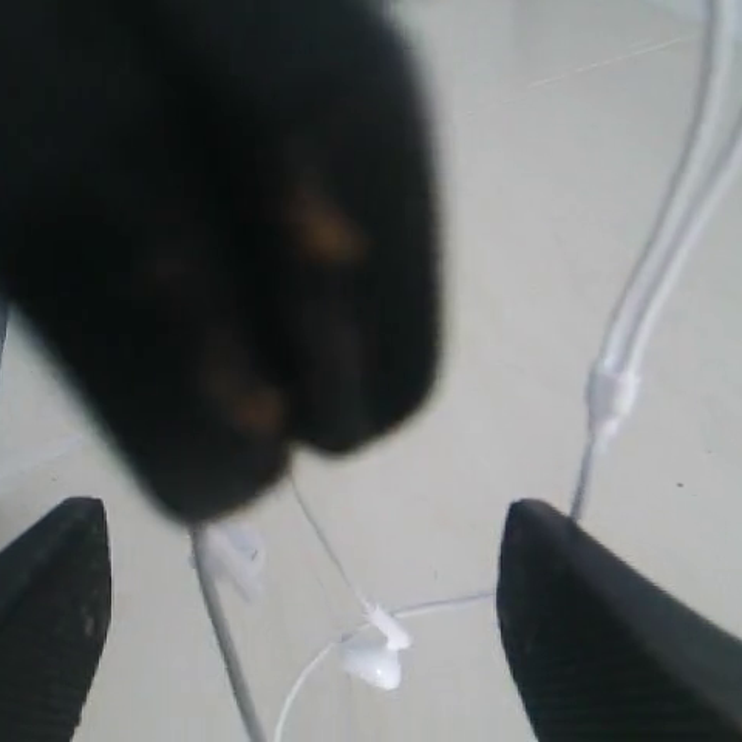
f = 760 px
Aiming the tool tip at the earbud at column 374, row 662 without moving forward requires 1.4 inches to the right and 7.6 inches down.
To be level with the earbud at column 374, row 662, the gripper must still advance 7.2 inches.
